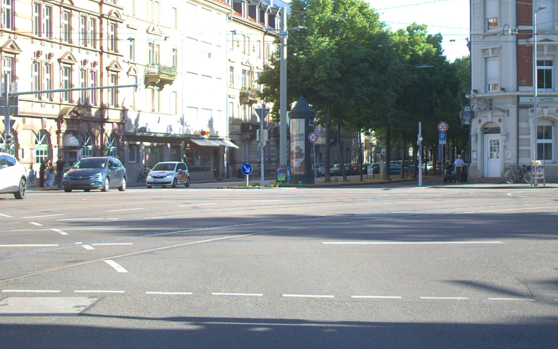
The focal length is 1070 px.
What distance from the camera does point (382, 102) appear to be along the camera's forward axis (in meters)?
70.9

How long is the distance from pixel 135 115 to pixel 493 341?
69.4m

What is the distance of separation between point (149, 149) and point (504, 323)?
232 feet

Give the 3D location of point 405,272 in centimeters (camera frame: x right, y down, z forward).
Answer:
(156, 120, 1316)

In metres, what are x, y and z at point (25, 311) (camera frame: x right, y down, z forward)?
(-2.27, 1.21, 9.56)

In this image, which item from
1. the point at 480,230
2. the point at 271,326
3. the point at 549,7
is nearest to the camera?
the point at 271,326

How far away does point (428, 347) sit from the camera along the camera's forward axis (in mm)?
8273

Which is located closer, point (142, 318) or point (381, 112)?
point (142, 318)

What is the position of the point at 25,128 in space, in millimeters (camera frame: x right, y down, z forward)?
(-14881, -2653, 62562)

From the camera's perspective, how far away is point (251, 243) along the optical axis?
16.8 metres

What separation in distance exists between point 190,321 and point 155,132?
2732 inches

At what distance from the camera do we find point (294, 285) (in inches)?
462

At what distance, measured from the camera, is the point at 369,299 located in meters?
10.8

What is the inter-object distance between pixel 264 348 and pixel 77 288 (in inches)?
144

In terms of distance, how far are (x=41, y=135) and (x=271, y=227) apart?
46.7m

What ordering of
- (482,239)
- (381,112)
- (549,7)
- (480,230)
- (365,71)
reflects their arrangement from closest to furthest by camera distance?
1. (482,239)
2. (480,230)
3. (549,7)
4. (365,71)
5. (381,112)

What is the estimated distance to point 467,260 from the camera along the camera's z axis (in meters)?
14.7

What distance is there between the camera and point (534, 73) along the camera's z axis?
5747 centimetres

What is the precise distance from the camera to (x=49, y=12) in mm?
65745

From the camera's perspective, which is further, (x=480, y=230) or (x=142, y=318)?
(x=480, y=230)

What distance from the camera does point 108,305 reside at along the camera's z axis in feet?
32.7

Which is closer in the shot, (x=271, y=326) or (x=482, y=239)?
(x=271, y=326)

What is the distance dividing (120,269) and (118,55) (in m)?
62.8
